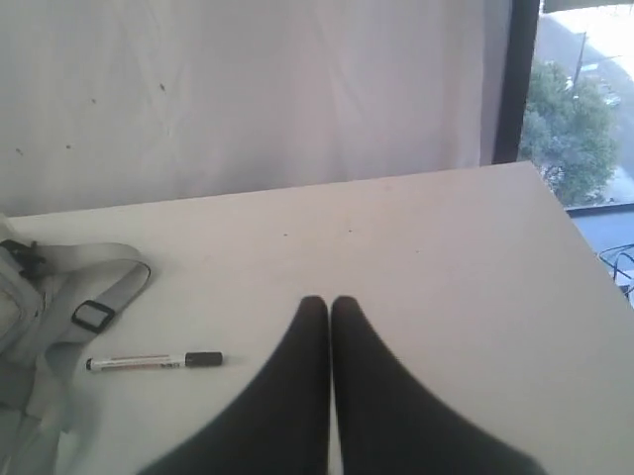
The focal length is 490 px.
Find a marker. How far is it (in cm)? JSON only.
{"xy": [208, 358], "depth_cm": 50.0}
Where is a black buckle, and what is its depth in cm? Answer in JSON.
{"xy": [82, 324], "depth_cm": 55.9}
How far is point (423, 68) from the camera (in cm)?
68.9
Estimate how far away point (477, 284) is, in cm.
54.8
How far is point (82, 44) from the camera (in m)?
0.637
